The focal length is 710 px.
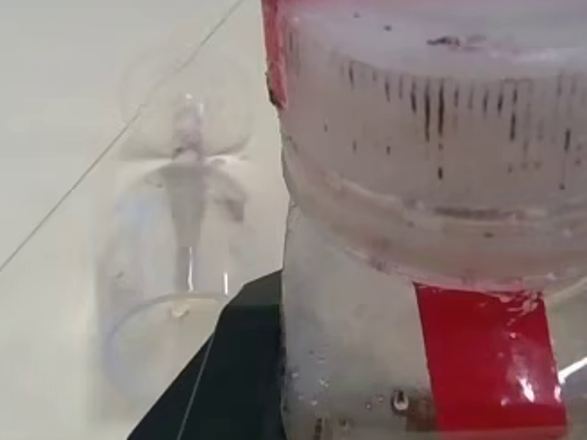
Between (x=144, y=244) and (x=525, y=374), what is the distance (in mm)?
285

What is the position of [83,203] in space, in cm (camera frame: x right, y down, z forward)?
(-10.1, -0.8, 36.2)

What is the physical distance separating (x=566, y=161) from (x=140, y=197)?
0.30 meters

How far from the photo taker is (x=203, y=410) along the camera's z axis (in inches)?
2.53

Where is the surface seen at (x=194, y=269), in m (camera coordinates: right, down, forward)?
(-0.042, 0.021, 0.317)

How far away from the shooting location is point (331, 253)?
0.07 m

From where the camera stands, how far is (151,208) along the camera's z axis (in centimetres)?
34.1

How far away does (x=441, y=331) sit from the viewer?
58mm

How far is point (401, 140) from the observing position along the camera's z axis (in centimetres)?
5.3

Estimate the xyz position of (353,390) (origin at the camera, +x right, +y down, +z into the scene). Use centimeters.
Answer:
(0.5, 1.5, 6.1)

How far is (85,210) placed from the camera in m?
0.36

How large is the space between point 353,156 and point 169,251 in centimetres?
27.6

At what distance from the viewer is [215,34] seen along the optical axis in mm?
488

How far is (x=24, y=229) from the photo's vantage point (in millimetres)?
349

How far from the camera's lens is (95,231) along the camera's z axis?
0.35 meters

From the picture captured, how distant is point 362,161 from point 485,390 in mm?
21

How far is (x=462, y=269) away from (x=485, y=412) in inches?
0.47
